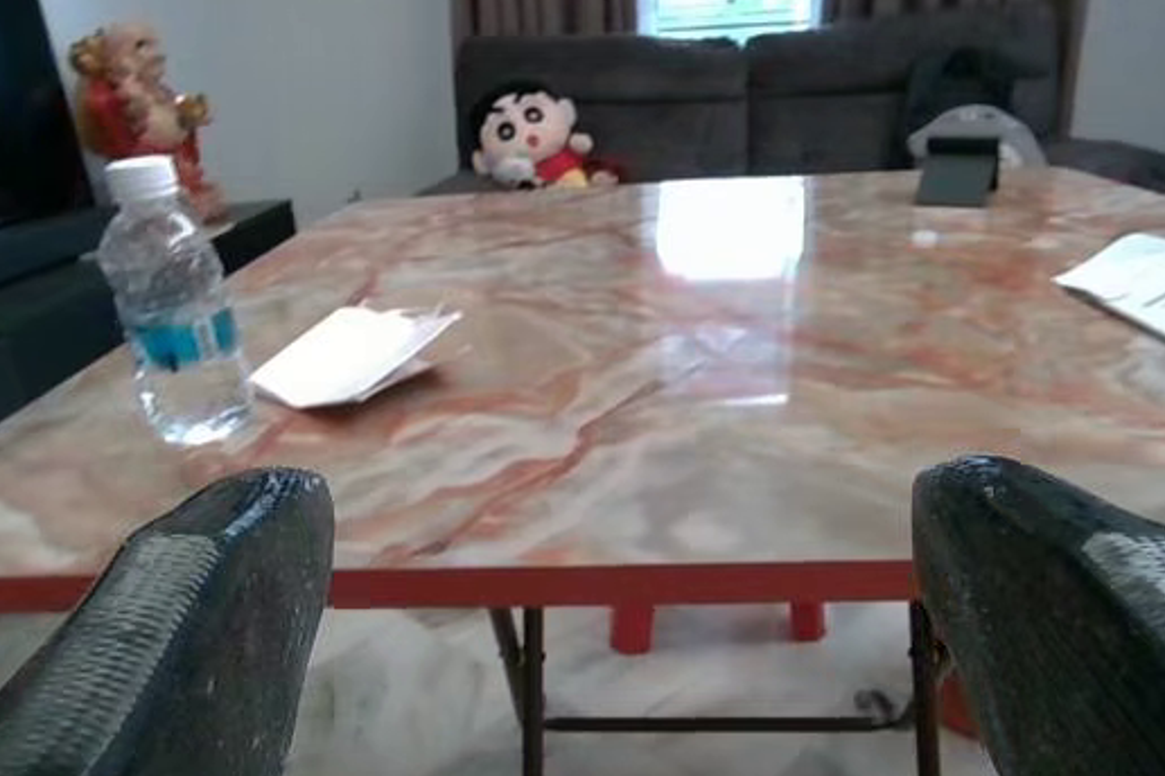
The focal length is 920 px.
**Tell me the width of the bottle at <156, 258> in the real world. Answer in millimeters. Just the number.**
48

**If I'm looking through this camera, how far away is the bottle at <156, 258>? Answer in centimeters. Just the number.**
42.0

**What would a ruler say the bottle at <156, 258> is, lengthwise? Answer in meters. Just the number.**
0.136

